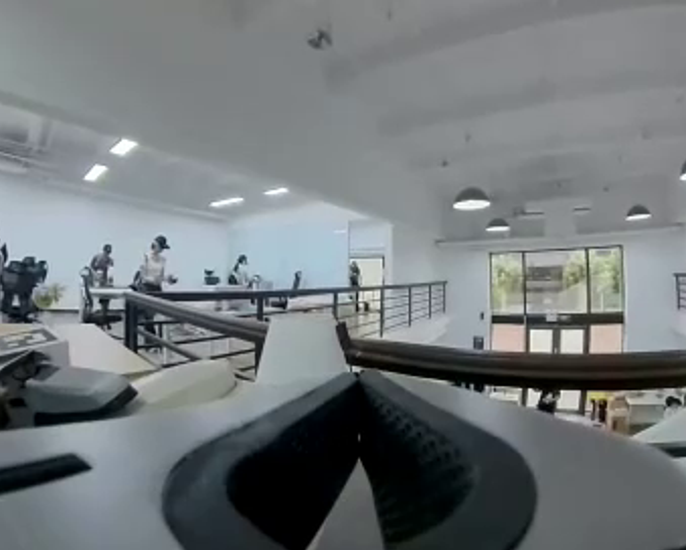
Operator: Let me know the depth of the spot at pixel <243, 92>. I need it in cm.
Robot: 261.6 cm
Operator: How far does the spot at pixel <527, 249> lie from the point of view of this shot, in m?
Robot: 6.757 m
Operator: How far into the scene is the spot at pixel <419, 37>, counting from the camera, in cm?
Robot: 262.9 cm
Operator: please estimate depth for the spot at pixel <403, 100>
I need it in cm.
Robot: 379.8 cm
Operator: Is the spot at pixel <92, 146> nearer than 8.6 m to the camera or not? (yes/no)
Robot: Yes
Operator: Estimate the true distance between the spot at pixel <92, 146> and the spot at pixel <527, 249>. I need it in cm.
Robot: 993.2 cm
